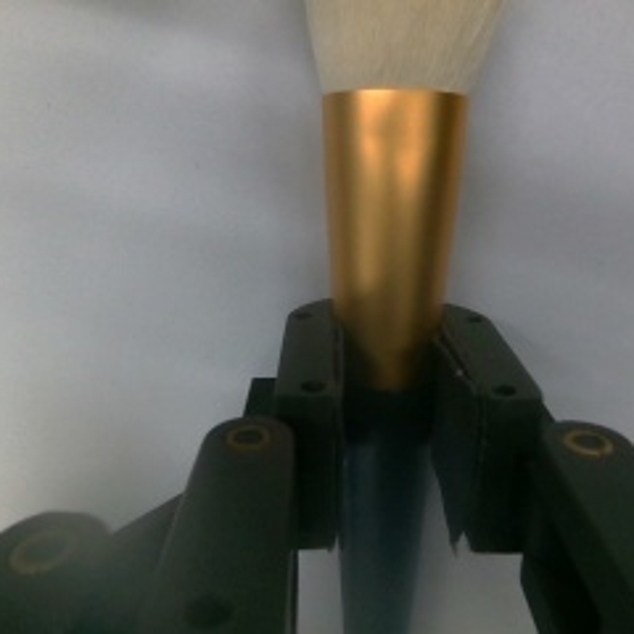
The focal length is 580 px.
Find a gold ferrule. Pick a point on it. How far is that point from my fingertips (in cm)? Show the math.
Where the fingertips would meet: at (377, 349), depth ≈ 11.2 cm
Gold ferrule: at (392, 128), depth ≈ 7.0 cm
Ahead = object depth - fingertip depth = 7.0 - 11.2 = -4.2 cm
Right of the fingertips ≈ -0.1 cm
Down from the fingertips ≈ -2.9 cm
Distance = √(ahead² + right² + down²) = √((-4.2)² + (-0.1)² + (-2.9)²) = 5.1 cm
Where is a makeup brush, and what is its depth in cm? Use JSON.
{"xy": [400, 48], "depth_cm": 6.9}
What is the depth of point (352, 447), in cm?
8.4
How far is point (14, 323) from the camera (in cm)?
11.2
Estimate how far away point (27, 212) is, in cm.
10.7
